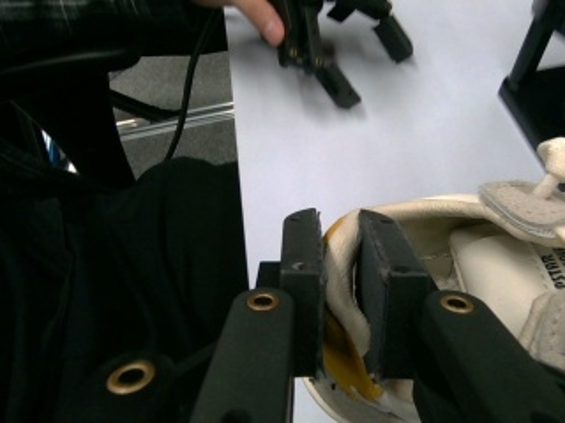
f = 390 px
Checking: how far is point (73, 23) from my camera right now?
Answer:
around 33.3 cm
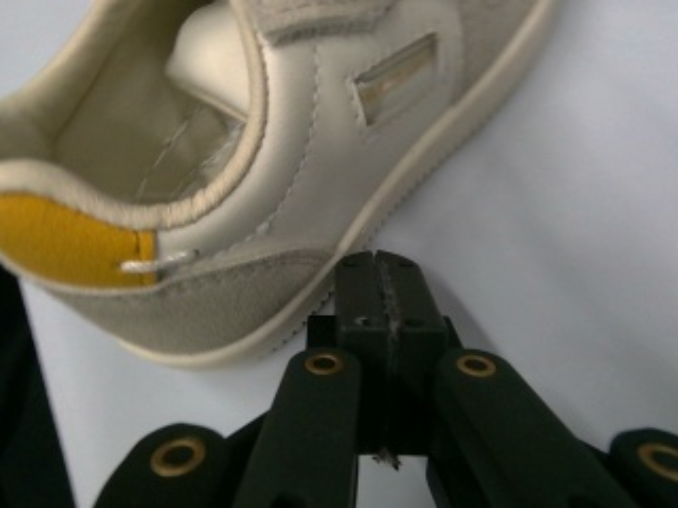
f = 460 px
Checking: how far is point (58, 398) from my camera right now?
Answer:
around 12.7 cm
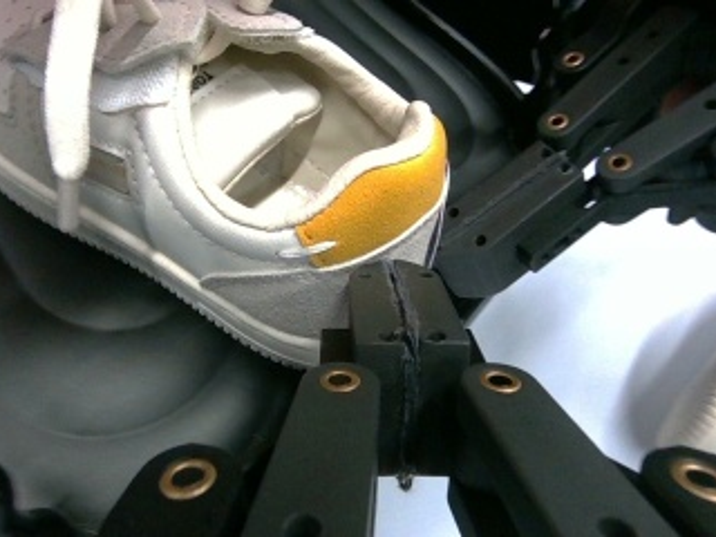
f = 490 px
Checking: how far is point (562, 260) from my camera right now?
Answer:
around 32.5 cm
